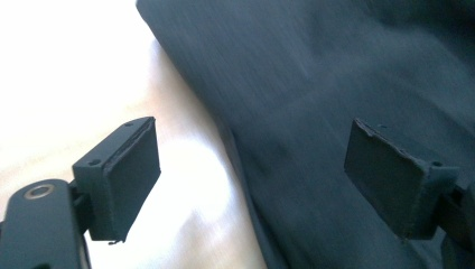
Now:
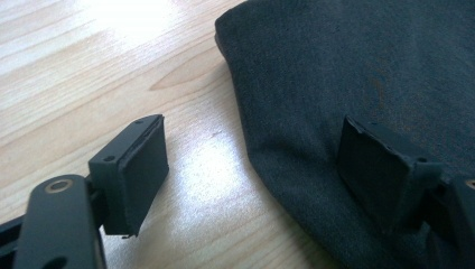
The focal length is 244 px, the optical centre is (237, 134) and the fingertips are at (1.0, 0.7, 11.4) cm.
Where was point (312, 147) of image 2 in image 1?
[200, 69]
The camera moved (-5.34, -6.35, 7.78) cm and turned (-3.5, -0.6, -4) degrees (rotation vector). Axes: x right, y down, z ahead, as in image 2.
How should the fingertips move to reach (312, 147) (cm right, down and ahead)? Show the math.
Same point in image 1: (200, 69)
Lens distortion: small
With the camera's turn undone = (200, 69) rotated by (3.5, 0.6, 4) degrees = (207, 50)
Parallax in x = 207 − 312 = -105 px
Pixels from centre = 207 − 237 = -30 px
Depth = (focal length × move right − pixels from centre × move ahead) ÷ parallax = (244 × (-5.34) − (-30) × 7.78) ÷ (-105) = (-1302.96 − (-233.4)) ÷ (-105) = -1069.56 ÷ (-105) = 10.2 cm
Right of the camera = (x − centre x) × depth ÷ focal length = (312 − 237) × 10.2 ÷ 244 = 3.1 cm
Down from the camera = (y − centre y) × depth ÷ focal length = (147 − 134) × 10.2 ÷ 244 = 0.5 cm
From the fingertips = (right, down, depth) − fingertips = (3.1, 0.5, 10.2) − (1.0, 0.7, 11.4) = (2.1, -0.2, -1.2) cm
Would closing now pinch that exact spot? maybe
